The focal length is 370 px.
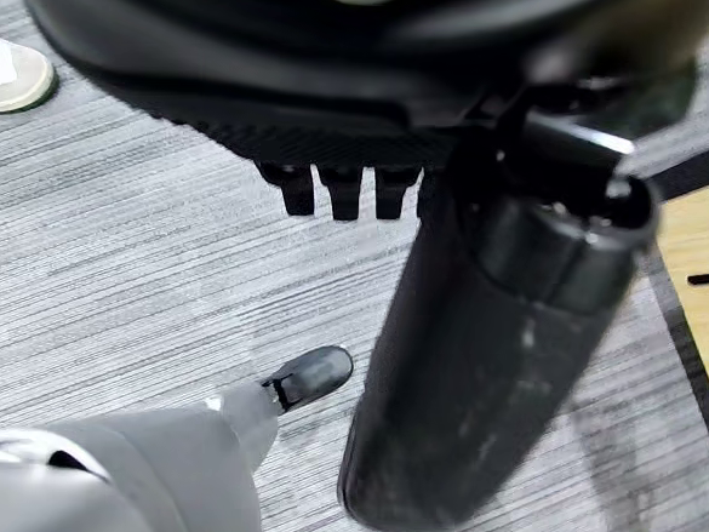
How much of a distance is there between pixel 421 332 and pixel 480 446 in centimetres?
2.2

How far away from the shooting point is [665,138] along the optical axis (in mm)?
639

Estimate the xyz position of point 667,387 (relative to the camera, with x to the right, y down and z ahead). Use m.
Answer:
(0.522, 0.203, 0.585)

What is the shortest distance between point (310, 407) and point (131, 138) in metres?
0.53

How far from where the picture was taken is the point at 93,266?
1.997 ft

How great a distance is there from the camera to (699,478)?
568 mm

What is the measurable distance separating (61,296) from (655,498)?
1004 millimetres

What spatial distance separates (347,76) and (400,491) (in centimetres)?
7.3

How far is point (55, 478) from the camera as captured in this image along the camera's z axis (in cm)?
15.0

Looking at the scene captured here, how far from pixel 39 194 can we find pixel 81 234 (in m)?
0.10

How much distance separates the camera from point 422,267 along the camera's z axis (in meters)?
0.06

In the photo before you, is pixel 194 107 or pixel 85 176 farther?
pixel 85 176

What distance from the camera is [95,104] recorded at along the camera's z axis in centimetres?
64.4

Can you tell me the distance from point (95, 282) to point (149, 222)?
12.5 cm

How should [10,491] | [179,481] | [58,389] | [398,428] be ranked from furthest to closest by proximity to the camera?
1. [58,389]
2. [179,481]
3. [10,491]
4. [398,428]

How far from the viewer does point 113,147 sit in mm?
635

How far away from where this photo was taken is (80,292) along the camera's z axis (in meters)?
0.60

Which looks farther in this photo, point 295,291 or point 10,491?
point 295,291

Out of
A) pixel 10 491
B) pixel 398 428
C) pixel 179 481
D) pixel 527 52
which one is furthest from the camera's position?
pixel 179 481

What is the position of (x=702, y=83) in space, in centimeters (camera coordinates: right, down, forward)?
(65.2, -34.3, 65.5)

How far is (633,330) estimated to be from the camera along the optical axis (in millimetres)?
596

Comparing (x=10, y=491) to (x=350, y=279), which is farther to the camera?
(x=350, y=279)

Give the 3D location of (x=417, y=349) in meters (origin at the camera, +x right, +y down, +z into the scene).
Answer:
(0.011, 0.015, 0.064)
